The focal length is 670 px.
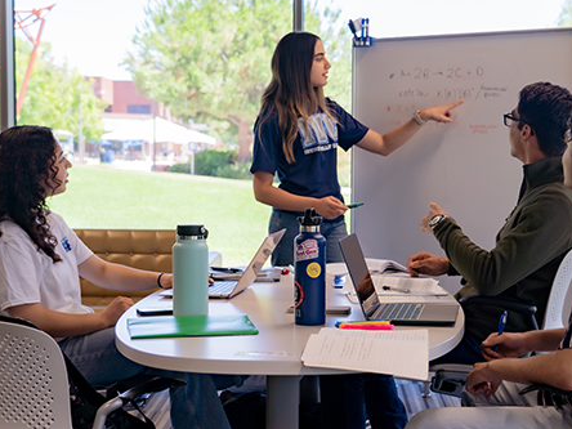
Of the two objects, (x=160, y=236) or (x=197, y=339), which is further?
(x=160, y=236)

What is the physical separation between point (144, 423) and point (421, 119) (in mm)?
2214

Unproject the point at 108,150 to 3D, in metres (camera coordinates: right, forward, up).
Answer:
(-1.36, 5.24, 0.50)

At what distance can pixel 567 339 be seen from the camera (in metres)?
1.29

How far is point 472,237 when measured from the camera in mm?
3344

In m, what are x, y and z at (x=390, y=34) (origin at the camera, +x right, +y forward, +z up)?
(0.55, 3.44, 0.94)

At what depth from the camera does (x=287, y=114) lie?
9.29ft

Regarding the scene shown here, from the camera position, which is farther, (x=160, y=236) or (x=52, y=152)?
(x=160, y=236)

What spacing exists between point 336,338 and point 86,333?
2.66ft

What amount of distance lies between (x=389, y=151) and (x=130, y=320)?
1967 mm

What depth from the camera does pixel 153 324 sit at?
1604 mm

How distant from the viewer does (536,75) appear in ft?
10.6

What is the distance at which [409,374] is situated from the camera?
3.89ft

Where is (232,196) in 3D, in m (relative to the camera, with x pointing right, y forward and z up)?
(-0.45, 5.67, 0.15)

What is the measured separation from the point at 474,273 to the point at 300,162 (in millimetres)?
1149

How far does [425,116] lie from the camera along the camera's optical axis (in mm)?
3281

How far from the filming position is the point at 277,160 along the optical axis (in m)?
2.88

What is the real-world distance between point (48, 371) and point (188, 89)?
3.87 metres

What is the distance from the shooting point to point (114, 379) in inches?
73.3

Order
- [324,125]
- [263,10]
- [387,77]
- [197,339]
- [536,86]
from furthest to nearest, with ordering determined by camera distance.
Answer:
1. [263,10]
2. [387,77]
3. [324,125]
4. [536,86]
5. [197,339]

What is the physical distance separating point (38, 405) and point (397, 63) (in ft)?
8.53

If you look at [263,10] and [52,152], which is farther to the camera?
[263,10]

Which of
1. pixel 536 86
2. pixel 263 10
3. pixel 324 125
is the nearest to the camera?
pixel 536 86
